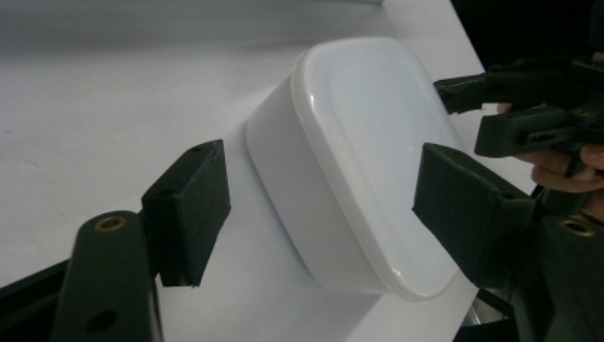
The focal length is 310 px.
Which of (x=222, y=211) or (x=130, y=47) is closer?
(x=222, y=211)

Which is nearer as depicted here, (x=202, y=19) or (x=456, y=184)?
(x=456, y=184)

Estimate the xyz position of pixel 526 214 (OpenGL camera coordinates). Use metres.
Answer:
(0.052, -0.010, -0.072)

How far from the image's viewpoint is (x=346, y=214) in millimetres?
130

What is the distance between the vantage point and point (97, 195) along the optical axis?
0.123 m

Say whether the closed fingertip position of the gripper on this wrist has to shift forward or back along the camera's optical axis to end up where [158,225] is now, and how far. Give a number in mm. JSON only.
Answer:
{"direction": "back", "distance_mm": 35}

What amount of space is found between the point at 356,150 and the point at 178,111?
9.1cm

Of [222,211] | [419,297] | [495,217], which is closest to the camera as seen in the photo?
[495,217]

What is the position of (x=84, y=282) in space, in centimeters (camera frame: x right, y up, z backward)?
(-3.9, -2.0, -5.5)

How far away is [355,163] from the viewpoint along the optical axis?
0.129 metres

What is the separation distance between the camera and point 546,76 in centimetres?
20.8

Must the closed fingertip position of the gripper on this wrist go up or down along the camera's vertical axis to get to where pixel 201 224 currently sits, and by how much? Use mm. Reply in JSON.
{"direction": "down", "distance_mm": 19}

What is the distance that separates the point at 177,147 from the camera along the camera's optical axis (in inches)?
5.90

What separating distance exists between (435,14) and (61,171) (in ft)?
1.560

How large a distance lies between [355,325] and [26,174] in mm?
175

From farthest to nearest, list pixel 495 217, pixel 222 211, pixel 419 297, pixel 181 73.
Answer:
pixel 181 73 → pixel 419 297 → pixel 222 211 → pixel 495 217

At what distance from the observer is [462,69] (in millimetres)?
432

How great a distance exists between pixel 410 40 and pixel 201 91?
0.920 feet

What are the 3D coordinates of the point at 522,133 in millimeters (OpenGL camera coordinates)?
(116, 20, -162)

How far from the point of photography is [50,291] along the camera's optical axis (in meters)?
0.060

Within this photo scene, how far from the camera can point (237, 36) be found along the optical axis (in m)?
0.196

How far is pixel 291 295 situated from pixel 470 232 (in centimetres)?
10.9

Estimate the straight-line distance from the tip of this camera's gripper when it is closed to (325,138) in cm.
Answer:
2.0

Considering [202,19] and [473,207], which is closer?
[473,207]

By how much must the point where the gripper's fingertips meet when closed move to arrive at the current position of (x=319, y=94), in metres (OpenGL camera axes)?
(0.003, 0.027, -0.020)

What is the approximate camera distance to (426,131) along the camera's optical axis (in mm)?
176

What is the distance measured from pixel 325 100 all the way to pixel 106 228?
9.1 cm
